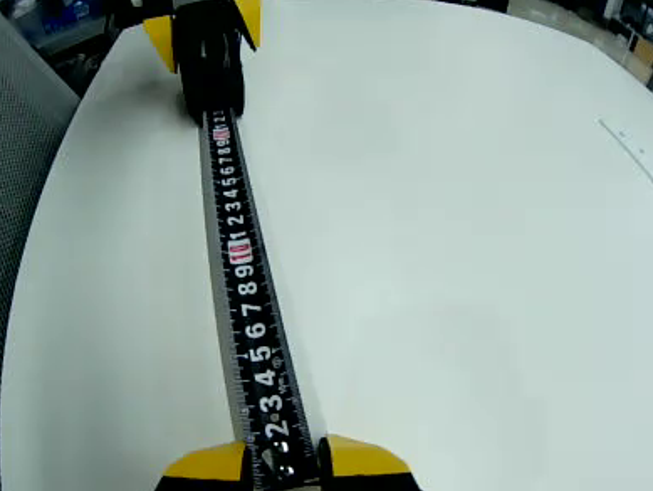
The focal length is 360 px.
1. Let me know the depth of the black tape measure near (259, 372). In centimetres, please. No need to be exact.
Approximately 13 cm.
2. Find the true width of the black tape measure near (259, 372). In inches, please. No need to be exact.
Approximately 1 in.
